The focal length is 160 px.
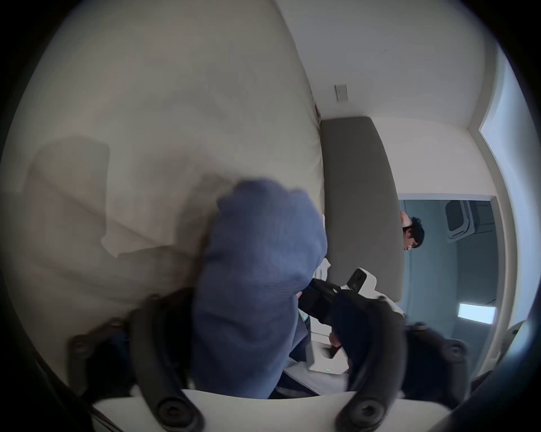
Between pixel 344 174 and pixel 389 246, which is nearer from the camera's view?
pixel 389 246

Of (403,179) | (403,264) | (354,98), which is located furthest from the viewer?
(354,98)

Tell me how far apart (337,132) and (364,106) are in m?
0.434

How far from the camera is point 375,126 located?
107.3 cm

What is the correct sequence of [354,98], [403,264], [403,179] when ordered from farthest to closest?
1. [354,98]
2. [403,179]
3. [403,264]

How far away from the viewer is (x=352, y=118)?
1.112 metres

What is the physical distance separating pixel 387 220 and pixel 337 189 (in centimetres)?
37.0

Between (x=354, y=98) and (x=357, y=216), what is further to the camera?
(x=354, y=98)

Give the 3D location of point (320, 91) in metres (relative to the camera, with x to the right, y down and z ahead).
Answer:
(0.415, -1.049, 1.034)

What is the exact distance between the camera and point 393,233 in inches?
29.66

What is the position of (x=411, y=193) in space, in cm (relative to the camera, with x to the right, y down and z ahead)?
(97.1, -16.5, 82.4)

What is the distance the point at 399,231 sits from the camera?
0.744 m

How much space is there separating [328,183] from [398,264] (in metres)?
0.671

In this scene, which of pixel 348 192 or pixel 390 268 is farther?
pixel 348 192

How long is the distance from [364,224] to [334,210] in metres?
0.203

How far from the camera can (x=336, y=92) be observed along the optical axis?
100.3 centimetres

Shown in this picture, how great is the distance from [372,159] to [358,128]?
350 mm

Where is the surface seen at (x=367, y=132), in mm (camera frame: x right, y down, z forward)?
(776, -681, 1016)

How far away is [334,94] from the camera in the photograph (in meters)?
1.030

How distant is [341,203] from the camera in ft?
3.062

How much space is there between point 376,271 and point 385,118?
53.12 inches

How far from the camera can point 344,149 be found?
1.043 m

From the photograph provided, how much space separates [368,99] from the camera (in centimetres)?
96.8
